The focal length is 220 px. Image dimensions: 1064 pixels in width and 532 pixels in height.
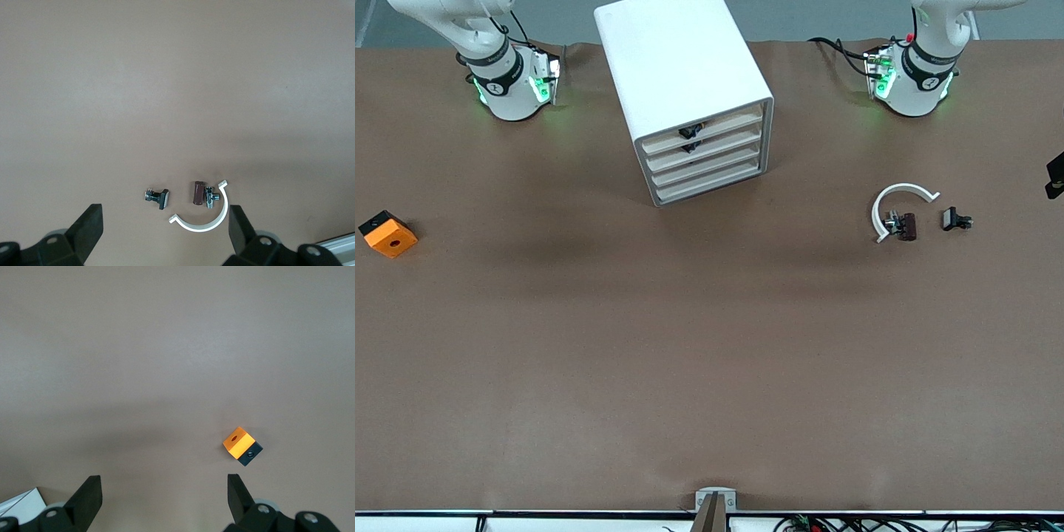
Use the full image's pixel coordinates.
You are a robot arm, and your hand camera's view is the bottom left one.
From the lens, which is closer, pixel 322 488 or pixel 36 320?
pixel 36 320

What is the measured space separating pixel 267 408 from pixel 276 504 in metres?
0.31

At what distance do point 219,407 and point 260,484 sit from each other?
0.28 metres

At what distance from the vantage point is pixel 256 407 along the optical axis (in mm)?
634

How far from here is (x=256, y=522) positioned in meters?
0.09

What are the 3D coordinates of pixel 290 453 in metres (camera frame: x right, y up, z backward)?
(0.345, -0.165, -0.655)

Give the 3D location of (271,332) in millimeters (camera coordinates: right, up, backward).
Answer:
(264, 190, -605)

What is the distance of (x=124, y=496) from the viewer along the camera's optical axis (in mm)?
668

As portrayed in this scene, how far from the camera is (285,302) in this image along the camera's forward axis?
0.59m

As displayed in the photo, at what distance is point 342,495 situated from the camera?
0.68m

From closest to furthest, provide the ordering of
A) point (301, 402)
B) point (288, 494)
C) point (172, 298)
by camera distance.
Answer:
point (172, 298) < point (301, 402) < point (288, 494)

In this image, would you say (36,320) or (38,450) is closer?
(36,320)

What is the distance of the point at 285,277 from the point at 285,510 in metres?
0.70

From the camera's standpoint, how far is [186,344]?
0.61 meters

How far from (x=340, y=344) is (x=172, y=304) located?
496mm

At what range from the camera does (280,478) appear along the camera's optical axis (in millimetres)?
666

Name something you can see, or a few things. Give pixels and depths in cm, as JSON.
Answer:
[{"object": "orange block", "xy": [237, 441], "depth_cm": 57.8}]

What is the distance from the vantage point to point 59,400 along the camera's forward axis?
0.62 meters
